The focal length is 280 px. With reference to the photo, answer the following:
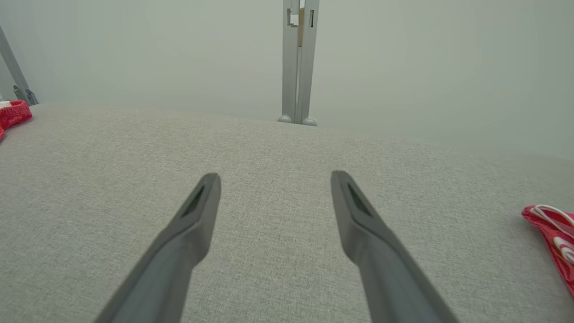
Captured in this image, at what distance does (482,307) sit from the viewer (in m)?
0.213

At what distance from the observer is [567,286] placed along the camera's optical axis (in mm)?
231

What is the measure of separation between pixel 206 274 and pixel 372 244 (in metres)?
0.181

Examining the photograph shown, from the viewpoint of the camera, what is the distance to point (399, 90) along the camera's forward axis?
66.2 cm

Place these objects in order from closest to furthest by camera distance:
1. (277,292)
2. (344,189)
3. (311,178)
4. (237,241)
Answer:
(344,189)
(277,292)
(237,241)
(311,178)

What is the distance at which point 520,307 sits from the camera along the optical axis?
0.215 m

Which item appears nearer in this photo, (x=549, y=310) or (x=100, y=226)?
(x=549, y=310)

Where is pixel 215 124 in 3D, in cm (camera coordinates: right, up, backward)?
(-11.6, 6.0, -44.2)

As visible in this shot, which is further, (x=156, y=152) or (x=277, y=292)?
(x=156, y=152)

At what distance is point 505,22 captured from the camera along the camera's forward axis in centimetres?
54.5

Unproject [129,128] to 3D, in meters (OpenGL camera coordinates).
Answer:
(-0.247, 0.051, -0.414)

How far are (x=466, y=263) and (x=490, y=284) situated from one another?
0.070 ft

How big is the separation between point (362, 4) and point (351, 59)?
0.374ft

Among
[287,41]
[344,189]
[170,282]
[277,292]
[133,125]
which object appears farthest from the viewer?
[287,41]

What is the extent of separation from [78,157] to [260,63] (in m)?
0.482

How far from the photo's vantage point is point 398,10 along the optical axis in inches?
22.56

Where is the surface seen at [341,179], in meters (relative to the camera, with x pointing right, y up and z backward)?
(0.019, -0.007, -0.101)

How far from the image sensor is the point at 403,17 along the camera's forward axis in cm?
57.8

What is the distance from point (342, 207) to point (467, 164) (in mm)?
355

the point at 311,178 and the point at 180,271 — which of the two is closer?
the point at 180,271

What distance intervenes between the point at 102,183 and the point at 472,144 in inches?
30.45

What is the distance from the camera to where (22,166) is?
0.322 meters

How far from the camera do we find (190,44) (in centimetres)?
70.8
